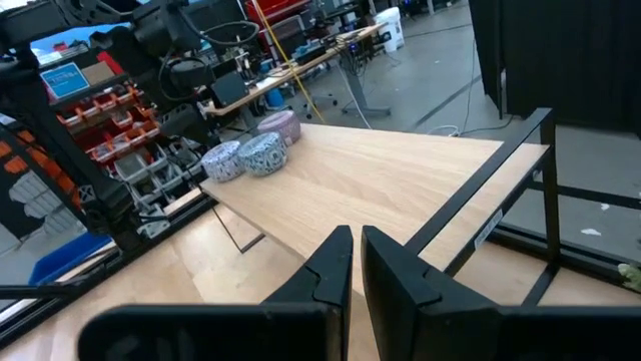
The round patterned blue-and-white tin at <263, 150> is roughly 6.0 cm across.
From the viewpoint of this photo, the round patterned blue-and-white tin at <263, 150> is 40.9 cm away.
